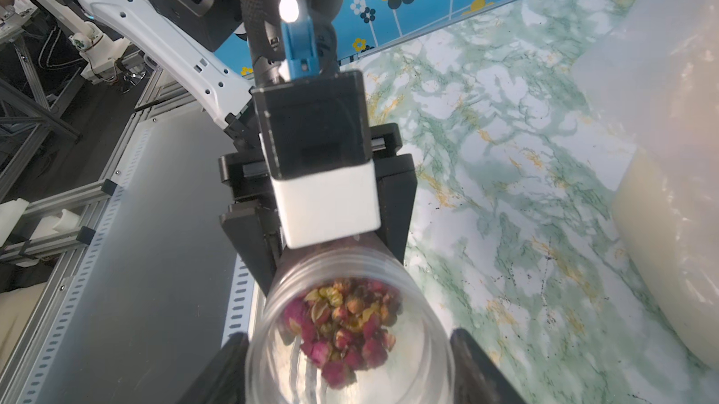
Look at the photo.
To be in line with the plastic bag at pixel <663, 77>, the fingertips should slide one hundred sixty-four millimetres to the right.
The plastic bag at pixel <663, 77> lies ahead of the gripper tips, along the gripper axis, by ninety-seven millimetres.
The up/down offset of the plastic bag at pixel <663, 77> from the tool axis, in the gripper frame, is sixty-two millimetres up.
